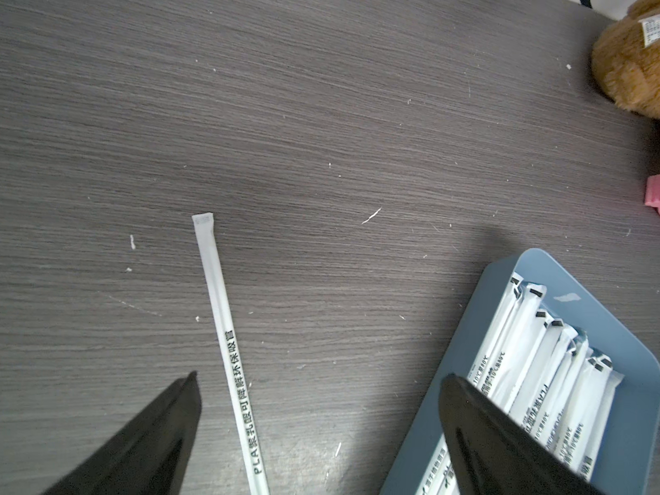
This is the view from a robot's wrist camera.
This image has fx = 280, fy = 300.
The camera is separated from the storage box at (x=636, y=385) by 28.3 cm.
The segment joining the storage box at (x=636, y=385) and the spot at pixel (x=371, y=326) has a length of 26.6 cm.
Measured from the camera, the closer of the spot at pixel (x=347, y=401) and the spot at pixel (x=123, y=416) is the spot at pixel (x=123, y=416).
